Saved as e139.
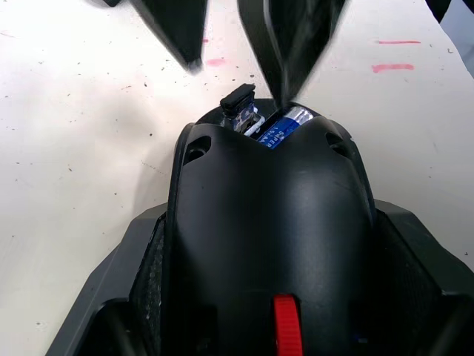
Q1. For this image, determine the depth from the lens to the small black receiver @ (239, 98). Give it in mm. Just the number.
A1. 100

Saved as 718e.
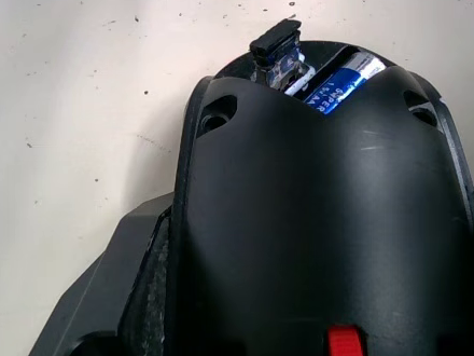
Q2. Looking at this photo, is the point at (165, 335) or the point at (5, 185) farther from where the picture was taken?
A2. point at (5, 185)

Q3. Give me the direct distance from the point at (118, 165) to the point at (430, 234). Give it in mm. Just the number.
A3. 76

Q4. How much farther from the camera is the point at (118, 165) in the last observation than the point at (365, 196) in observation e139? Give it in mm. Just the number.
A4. 28

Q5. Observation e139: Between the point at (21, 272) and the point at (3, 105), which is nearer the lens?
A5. point at (21, 272)

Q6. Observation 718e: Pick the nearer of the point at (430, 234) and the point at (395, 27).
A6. point at (430, 234)

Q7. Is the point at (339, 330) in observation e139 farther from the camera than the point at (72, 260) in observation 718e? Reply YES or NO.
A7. NO

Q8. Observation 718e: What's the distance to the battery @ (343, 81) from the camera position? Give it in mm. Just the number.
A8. 90

